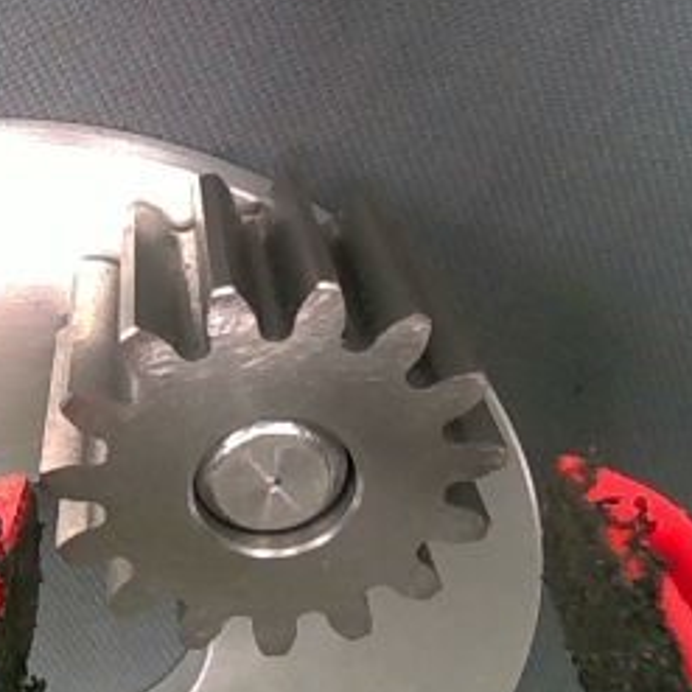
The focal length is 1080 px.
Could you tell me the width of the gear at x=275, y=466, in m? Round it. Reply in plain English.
A grasp on the gear at x=275, y=466 requires a jaw opening of about 0.04 m.
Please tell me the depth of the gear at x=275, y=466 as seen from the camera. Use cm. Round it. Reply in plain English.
From the lens, the gear at x=275, y=466 is about 9 cm away.
